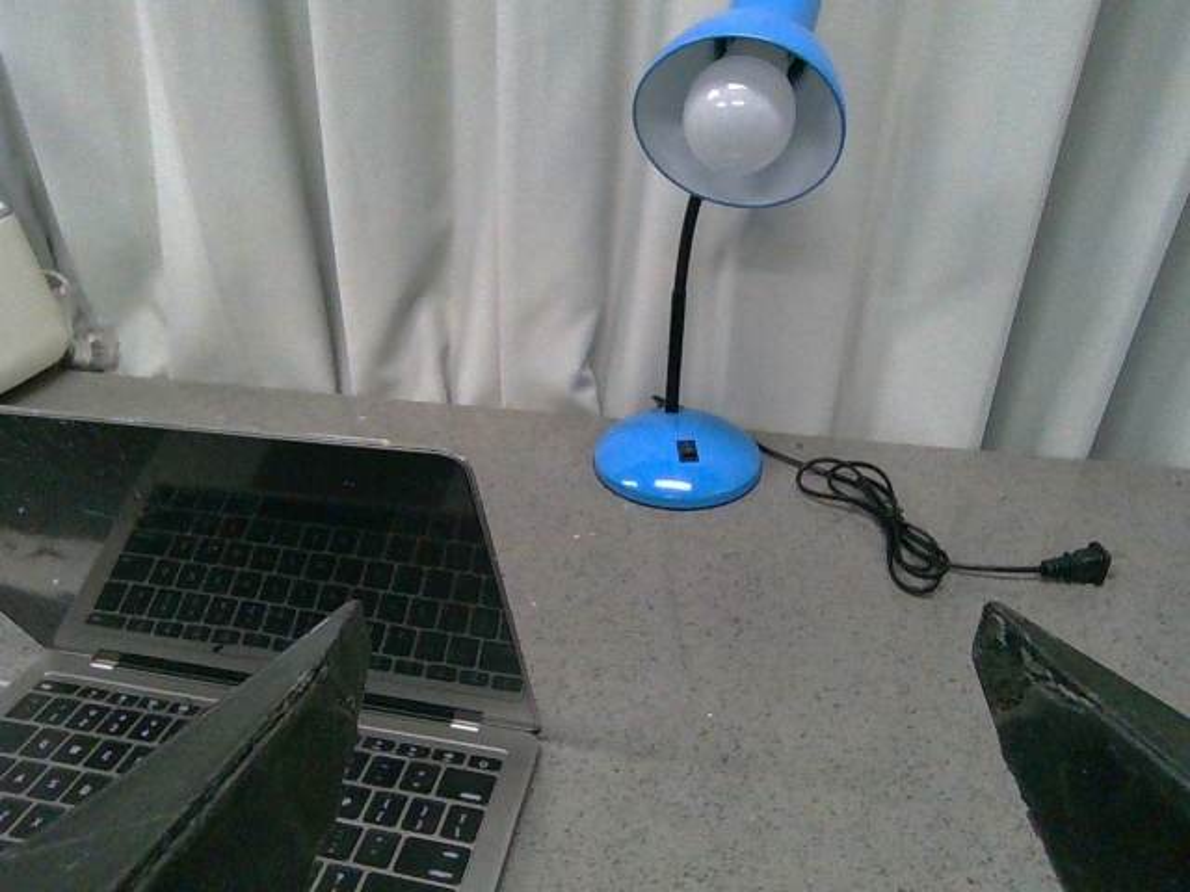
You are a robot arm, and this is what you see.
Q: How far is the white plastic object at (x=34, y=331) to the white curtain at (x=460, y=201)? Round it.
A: 48 cm
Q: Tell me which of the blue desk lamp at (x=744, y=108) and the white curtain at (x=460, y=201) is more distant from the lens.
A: the white curtain
